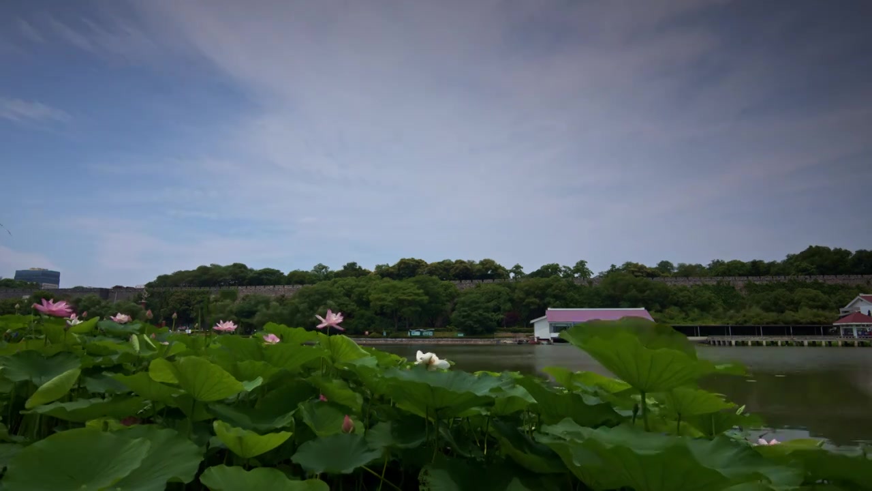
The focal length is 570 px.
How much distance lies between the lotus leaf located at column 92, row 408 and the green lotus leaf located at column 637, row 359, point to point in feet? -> approximately 5.9 feet
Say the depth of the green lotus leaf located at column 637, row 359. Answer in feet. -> approximately 6.1 feet
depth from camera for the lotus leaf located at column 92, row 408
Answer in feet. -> approximately 6.1 feet
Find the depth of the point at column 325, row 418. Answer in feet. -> approximately 6.2 feet
